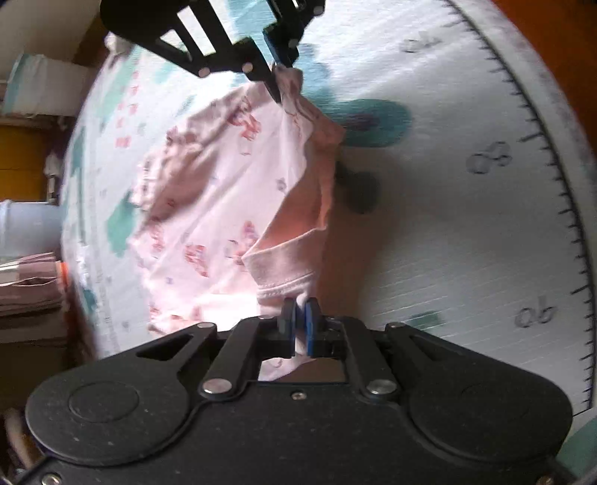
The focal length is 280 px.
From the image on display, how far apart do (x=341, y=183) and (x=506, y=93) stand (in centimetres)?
11.9

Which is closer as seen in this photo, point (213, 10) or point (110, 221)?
point (213, 10)

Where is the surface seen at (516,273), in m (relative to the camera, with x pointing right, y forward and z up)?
(0.113, 0.111, -0.017)

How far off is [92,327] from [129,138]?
533 mm

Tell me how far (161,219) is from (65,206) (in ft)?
3.273

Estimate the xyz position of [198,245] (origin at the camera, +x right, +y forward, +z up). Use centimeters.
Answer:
(-8.7, 22.4, -0.5)

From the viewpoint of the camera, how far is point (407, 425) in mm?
46

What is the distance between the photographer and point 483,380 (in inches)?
2.09

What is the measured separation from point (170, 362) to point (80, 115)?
3.972 feet

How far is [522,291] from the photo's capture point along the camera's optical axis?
0.109 m

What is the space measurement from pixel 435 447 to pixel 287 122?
0.140 metres

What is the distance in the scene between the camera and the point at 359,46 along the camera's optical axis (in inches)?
6.16

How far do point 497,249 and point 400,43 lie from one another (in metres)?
0.141

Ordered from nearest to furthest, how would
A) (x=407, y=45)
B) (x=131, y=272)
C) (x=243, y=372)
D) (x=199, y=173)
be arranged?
(x=243, y=372) → (x=407, y=45) → (x=199, y=173) → (x=131, y=272)

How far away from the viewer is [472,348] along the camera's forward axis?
0.123m

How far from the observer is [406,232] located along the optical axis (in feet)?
0.477

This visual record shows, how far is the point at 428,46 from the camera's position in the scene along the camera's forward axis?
12.9 centimetres

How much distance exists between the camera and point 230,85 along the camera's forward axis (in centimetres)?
23.0

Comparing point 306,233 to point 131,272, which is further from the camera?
point 131,272

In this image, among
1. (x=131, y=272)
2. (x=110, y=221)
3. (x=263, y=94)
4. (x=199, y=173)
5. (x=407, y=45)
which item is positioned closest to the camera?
(x=407, y=45)

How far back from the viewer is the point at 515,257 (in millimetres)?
111

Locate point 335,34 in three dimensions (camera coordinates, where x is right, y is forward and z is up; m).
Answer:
(0.027, 0.167, 0.155)

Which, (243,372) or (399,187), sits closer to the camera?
(243,372)
